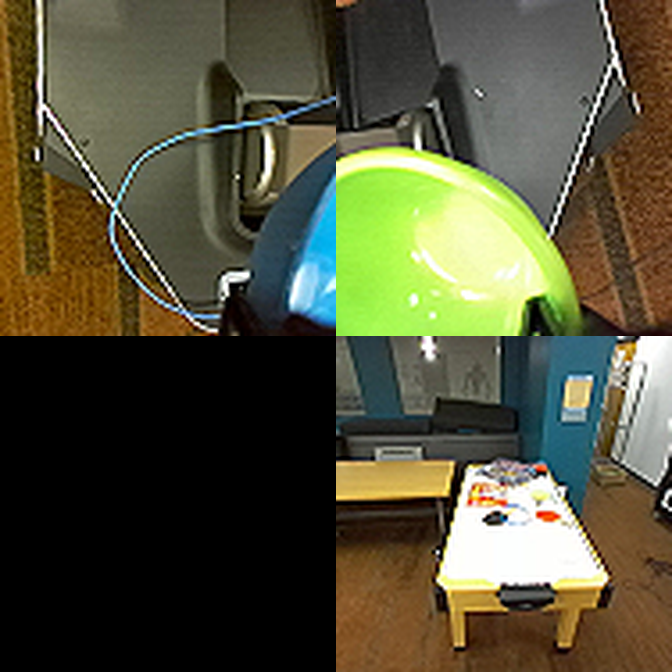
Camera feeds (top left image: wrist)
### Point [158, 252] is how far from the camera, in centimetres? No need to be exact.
Roughly 37 cm

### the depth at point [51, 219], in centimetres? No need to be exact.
Roughly 68 cm

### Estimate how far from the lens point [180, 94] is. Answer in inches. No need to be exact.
Roughly 16 in

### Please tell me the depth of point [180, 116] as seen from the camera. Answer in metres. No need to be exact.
Roughly 0.39 m

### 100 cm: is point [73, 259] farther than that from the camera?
No

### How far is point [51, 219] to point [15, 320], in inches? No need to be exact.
Roughly 9 in

